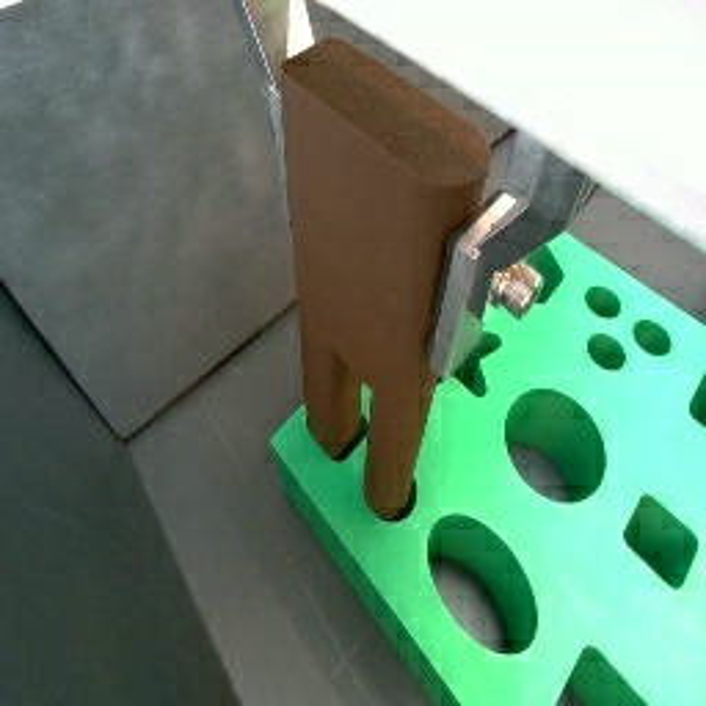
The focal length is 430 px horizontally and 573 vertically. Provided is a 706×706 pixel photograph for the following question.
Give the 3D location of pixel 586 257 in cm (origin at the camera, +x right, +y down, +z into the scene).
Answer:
(16.6, -5.1, 29.4)

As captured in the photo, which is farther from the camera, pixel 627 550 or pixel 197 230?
pixel 197 230

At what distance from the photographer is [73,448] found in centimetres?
23.8

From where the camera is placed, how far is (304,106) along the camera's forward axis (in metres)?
0.129

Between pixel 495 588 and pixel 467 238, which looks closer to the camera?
pixel 467 238

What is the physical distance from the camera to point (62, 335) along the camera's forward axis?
0.279 metres

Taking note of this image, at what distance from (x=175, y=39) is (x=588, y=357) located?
31.6cm

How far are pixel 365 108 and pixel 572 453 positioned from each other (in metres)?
0.215

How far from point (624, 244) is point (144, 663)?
0.415 metres

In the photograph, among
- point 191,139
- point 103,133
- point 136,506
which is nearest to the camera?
point 136,506

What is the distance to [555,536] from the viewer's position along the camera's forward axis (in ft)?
0.685

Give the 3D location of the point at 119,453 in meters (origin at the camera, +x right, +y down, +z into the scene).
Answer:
(-0.149, 0.049, 0.285)

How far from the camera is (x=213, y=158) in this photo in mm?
316

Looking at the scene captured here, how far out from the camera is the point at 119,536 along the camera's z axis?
0.227 m

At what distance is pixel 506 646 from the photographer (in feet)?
0.753

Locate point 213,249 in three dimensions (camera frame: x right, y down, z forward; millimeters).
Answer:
(-97, -59, 319)

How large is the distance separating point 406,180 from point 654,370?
0.722 ft

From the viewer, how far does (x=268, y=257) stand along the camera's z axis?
13.31 inches

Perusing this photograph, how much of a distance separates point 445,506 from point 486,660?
0.055 meters

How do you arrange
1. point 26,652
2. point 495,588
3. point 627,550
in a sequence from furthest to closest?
point 495,588, point 627,550, point 26,652

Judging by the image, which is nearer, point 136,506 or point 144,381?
point 136,506

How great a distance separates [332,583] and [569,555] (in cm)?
12.7

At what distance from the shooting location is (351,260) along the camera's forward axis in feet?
0.477
